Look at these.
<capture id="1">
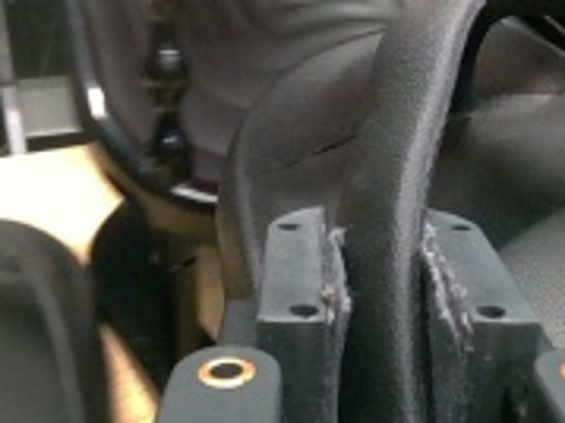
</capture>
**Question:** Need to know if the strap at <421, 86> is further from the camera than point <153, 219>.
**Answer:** Nope

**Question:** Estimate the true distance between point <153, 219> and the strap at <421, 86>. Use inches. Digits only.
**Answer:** 5.8

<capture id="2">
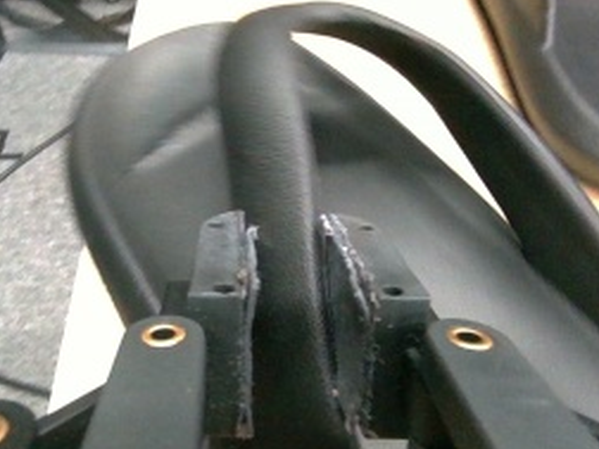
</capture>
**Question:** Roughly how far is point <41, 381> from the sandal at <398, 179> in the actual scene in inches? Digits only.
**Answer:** 29.3

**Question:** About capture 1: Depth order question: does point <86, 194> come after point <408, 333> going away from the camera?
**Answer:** Yep

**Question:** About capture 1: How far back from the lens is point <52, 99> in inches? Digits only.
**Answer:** 66.3

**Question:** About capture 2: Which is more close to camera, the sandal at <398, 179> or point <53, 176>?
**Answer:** sandal at <398, 179>

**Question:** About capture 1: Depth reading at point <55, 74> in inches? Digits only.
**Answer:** 67.0

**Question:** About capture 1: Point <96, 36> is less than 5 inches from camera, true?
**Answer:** Nope

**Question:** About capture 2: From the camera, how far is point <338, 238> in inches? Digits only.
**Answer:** 3.8

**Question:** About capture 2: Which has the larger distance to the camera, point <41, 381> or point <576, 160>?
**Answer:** point <41, 381>

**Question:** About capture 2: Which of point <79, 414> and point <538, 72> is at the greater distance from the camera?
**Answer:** point <538, 72>

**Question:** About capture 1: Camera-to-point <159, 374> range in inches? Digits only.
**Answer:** 11.9

